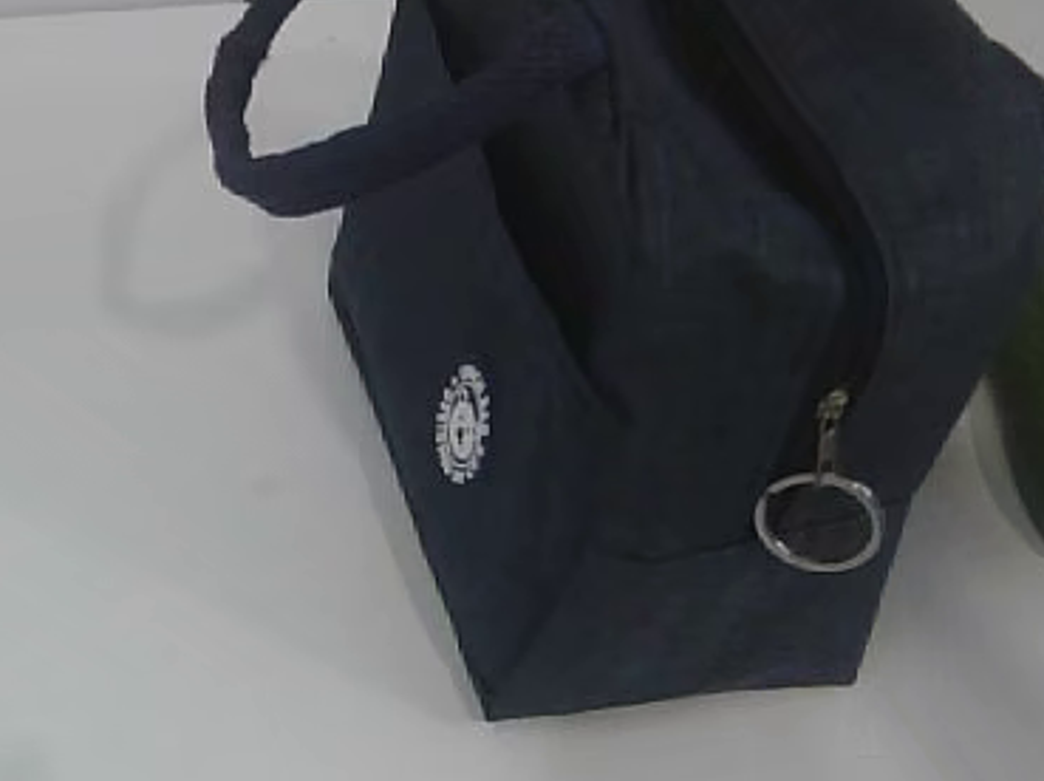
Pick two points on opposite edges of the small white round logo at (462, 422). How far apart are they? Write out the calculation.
Actual size ≈ 3.3 cm
Edges: (462, 366), (462, 482)
Size in pixels = 482 - 366 = 116 px
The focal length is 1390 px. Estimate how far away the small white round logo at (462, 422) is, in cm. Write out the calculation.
Depth = focal length × actual size / size in pixels = 1390 × 3.3 / 116 = 39.5 cm
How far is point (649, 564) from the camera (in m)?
0.345
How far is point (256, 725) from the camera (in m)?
0.398
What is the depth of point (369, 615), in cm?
42.6
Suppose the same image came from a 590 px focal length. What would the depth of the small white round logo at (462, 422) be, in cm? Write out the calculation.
Depth = focal length × actual size / size in pixels = 590 × 3.3 / 116 = 16.8 cm
